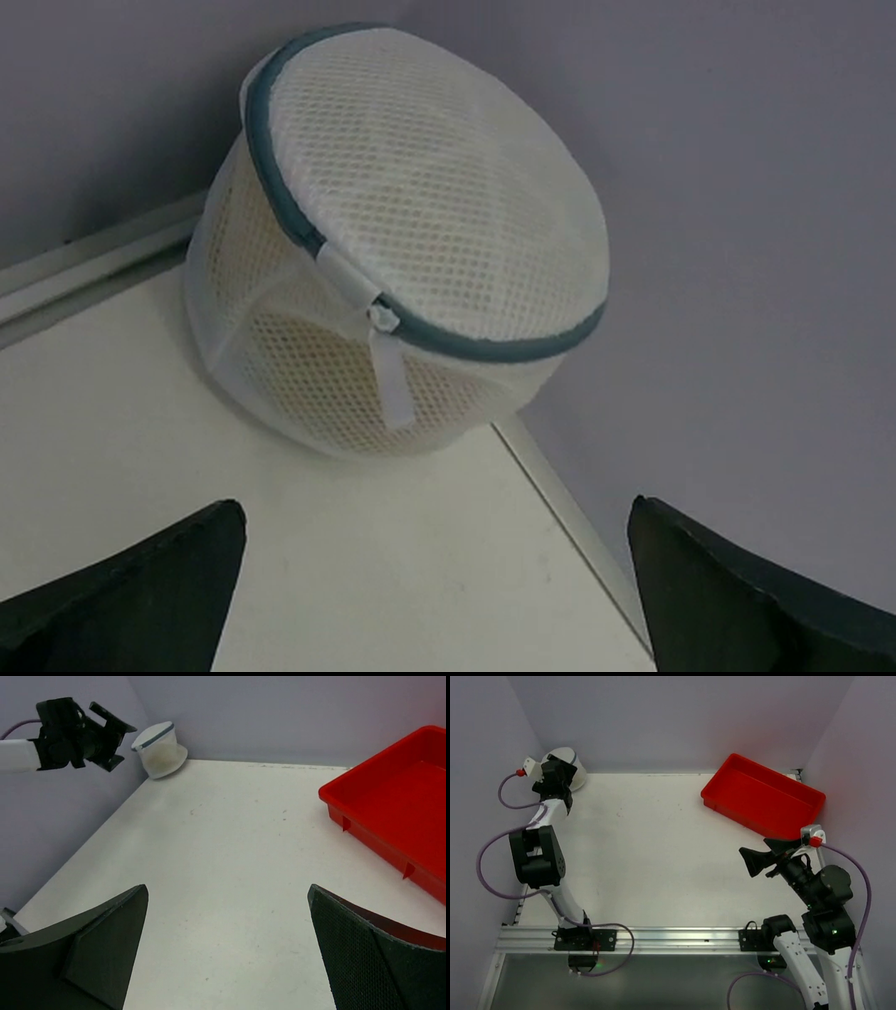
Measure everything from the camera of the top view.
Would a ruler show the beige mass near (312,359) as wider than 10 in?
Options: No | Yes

No

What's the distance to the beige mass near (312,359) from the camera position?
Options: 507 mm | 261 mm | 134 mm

261 mm

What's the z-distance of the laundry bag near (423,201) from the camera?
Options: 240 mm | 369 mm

240 mm

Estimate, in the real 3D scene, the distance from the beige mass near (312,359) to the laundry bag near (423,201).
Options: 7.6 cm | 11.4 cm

7.6 cm

